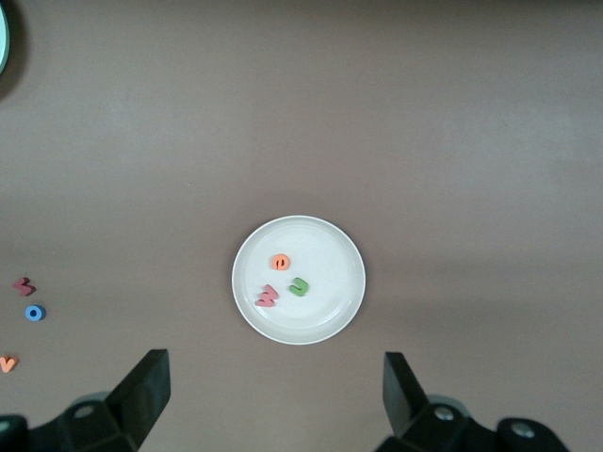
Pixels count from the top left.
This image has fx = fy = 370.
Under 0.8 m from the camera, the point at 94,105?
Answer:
Yes
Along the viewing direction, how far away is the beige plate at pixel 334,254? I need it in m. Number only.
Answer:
0.554
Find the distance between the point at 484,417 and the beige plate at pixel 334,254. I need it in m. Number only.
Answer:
0.373
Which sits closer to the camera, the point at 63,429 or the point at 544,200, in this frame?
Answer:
point at 63,429
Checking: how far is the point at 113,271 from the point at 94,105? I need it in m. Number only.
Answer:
0.250
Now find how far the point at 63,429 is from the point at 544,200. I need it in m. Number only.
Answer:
0.630
